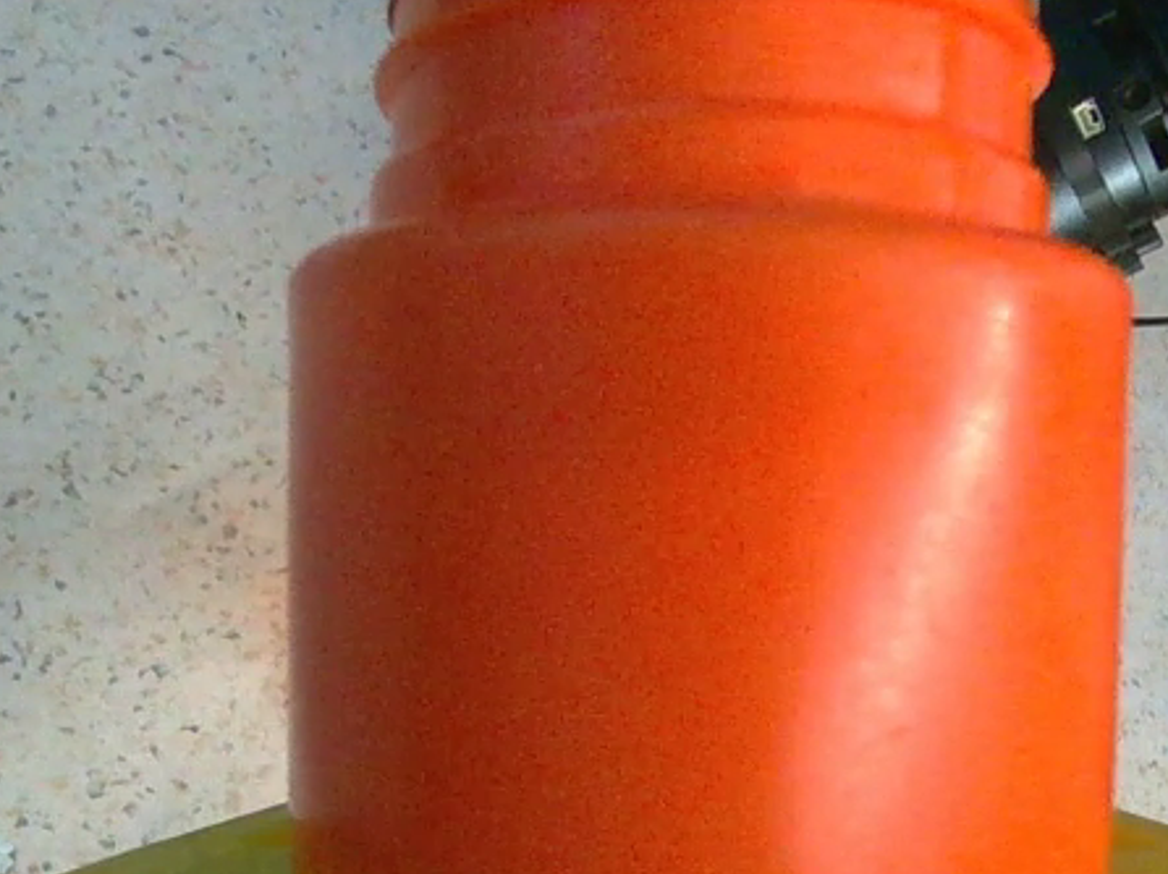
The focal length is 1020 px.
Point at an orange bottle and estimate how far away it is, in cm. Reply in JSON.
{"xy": [711, 550], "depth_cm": 4.6}
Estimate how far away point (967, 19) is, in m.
0.05
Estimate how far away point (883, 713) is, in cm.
4.8
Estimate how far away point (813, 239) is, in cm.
4.5
